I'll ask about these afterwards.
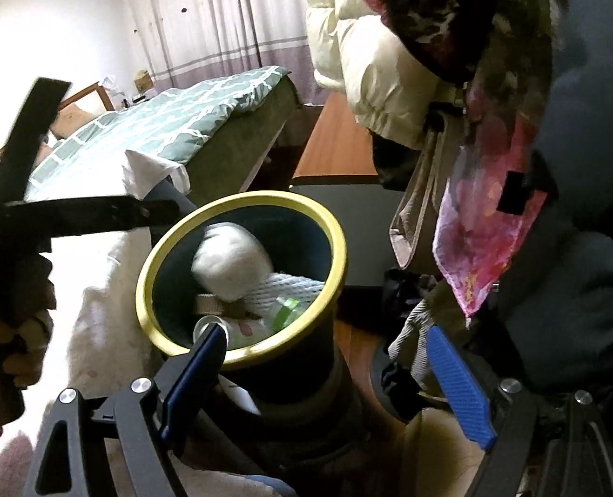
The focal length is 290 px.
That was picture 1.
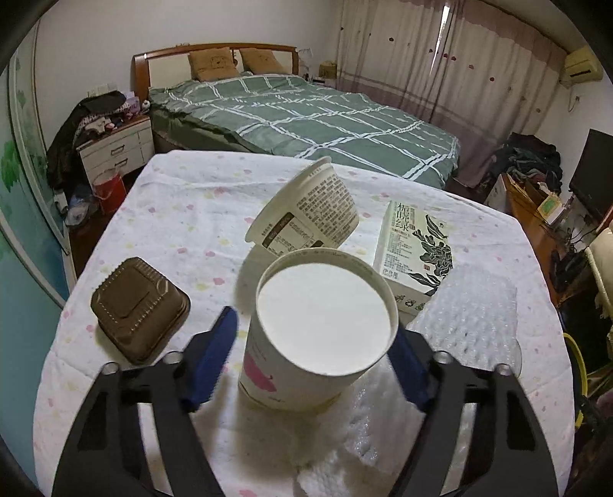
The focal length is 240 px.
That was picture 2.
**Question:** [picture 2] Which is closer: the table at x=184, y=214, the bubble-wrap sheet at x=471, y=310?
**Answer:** the bubble-wrap sheet

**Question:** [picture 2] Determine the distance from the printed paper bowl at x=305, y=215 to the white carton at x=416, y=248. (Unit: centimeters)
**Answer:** about 10.9 cm

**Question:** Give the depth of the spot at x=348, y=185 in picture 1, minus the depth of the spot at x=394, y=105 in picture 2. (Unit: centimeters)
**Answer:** -173.1 cm

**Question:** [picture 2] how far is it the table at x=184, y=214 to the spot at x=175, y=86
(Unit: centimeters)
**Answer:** about 194.0 cm

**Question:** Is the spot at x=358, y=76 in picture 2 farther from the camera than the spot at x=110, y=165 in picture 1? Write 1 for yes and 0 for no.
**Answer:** 1

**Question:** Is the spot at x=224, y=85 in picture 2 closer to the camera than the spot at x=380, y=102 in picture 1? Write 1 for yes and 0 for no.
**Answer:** 0

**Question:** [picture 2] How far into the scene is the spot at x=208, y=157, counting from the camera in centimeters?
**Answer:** about 27.4 cm

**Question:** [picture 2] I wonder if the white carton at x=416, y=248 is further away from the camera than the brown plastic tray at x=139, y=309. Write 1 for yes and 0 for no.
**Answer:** 1

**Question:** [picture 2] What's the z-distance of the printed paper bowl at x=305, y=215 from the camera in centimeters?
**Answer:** about 14.5 cm

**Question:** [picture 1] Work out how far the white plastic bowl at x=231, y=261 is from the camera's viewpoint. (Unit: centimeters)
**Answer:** about 30.7 cm

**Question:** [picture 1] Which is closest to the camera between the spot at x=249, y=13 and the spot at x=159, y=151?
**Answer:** the spot at x=159, y=151

